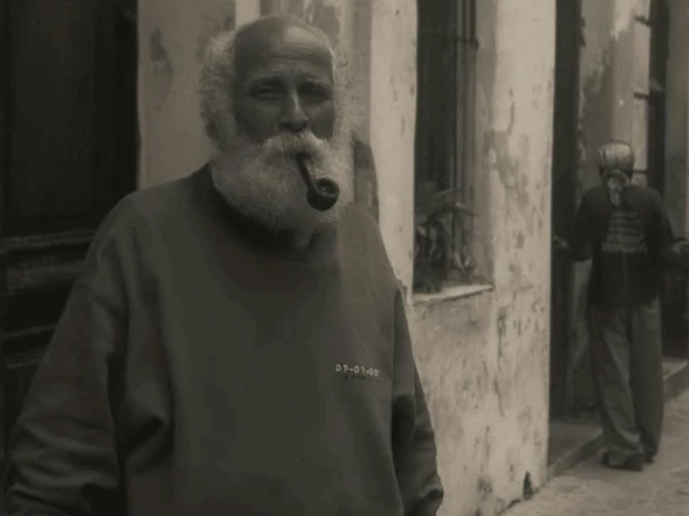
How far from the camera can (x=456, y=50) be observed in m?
5.86

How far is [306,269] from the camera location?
6.82 feet

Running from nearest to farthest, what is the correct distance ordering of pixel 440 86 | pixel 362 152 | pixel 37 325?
pixel 37 325
pixel 362 152
pixel 440 86

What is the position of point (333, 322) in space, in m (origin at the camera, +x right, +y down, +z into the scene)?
(-0.02, 0.10, 2.07)

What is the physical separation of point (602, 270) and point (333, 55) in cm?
515

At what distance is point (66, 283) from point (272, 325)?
1657 millimetres

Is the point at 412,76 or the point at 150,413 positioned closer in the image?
the point at 150,413

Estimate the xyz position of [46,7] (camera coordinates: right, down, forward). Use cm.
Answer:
(-81, -68, 348)

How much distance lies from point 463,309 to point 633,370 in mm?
2041

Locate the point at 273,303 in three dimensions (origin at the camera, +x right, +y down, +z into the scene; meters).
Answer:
(-0.11, 0.07, 2.02)

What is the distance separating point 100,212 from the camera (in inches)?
150

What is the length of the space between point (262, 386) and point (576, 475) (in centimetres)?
526

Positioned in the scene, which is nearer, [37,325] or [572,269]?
[37,325]

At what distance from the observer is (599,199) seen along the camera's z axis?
7.13 m

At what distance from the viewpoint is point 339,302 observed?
6.87 ft

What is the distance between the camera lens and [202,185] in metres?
2.13

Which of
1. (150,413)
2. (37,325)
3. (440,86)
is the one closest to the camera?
(150,413)

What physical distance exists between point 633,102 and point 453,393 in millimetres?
3342

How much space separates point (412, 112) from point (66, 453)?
3.33 meters

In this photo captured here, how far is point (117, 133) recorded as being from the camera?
388 centimetres

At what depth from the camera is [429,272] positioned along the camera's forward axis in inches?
222

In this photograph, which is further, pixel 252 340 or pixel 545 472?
pixel 545 472

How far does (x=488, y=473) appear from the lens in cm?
593
